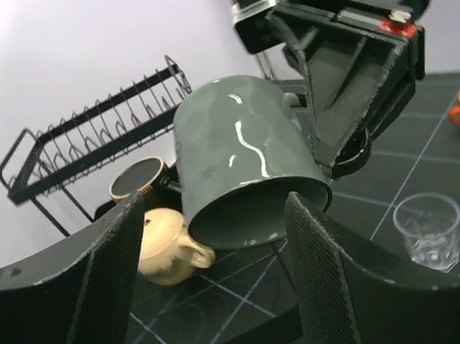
From the camera's view, to reach the glossy grey mug, which way must the dish rack seen at (68, 150) travel horizontally? right
For the glossy grey mug to reach the dish rack seen at (68, 150), which depth direction relative to the camera is needed: farther or closer? farther
From this view, does the glossy grey mug appear narrower than 0.03 m? No.
